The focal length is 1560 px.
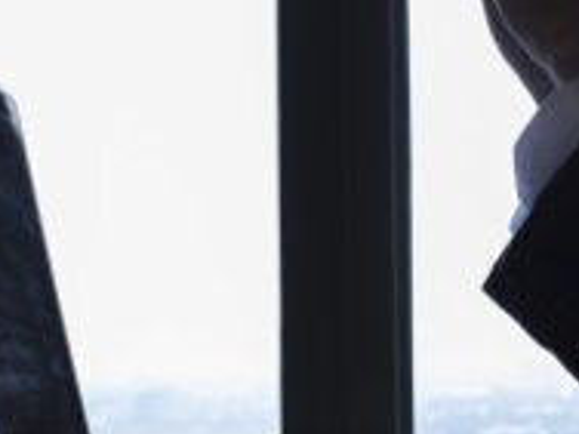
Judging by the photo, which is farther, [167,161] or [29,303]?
[167,161]

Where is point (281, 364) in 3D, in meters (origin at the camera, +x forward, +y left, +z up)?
(1.97, 0.01, -0.18)

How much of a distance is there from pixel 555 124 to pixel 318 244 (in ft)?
3.69

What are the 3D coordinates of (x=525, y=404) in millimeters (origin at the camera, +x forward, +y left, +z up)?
(1861, -282, -226)

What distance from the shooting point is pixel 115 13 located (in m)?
2.07

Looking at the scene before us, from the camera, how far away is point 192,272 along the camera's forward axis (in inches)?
79.5

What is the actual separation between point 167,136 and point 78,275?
21 centimetres

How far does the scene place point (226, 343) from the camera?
200 cm

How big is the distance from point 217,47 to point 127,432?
0.50 meters

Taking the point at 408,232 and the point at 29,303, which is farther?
the point at 408,232

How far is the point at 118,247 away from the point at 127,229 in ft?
0.09

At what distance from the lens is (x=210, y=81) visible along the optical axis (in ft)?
6.68

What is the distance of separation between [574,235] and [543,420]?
108 cm

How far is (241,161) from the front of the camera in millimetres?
2013

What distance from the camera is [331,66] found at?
6.50ft

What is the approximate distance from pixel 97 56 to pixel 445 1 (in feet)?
1.49

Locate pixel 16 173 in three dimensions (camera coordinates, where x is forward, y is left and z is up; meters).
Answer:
(1.17, 0.20, 0.03)

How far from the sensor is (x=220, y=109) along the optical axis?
2.03 m

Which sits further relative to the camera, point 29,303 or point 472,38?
point 472,38

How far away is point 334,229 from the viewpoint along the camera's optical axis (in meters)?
1.97

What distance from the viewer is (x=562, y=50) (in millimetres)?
913
